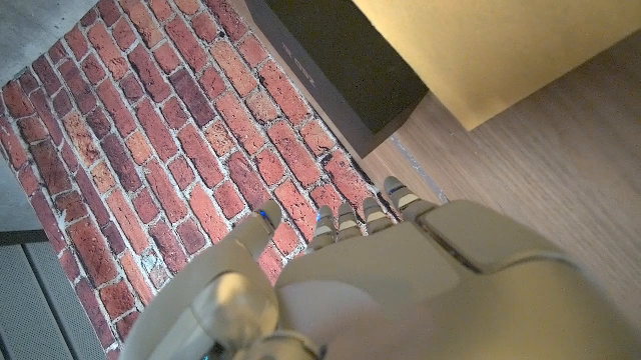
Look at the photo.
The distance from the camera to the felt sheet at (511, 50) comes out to 11 centimetres.
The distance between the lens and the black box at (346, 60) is 17 centimetres.
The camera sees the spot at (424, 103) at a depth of 19 centimetres.
